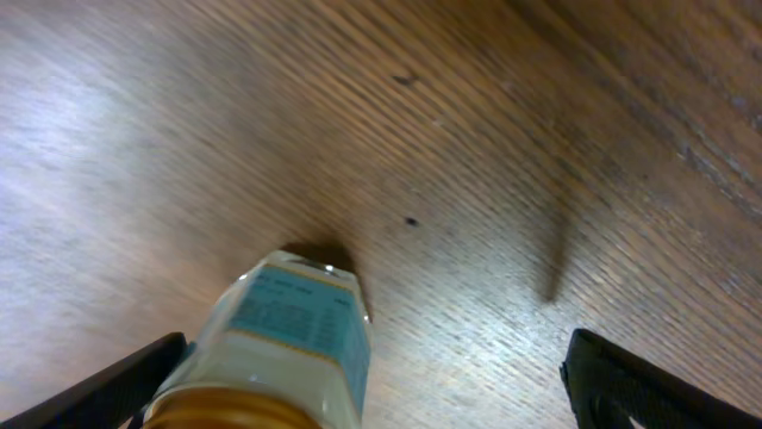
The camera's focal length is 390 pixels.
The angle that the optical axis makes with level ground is 61 deg.
